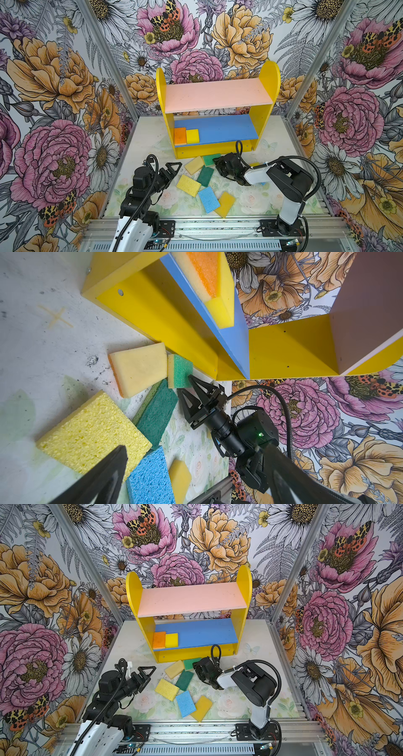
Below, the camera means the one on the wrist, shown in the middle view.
Is the target, the light green sponge at (179, 369), left or right of where the fingers are?
left
Compute the distance along the gripper's forward axis from the finger tips to the light green sponge at (179, 369).
23.7 centimeters
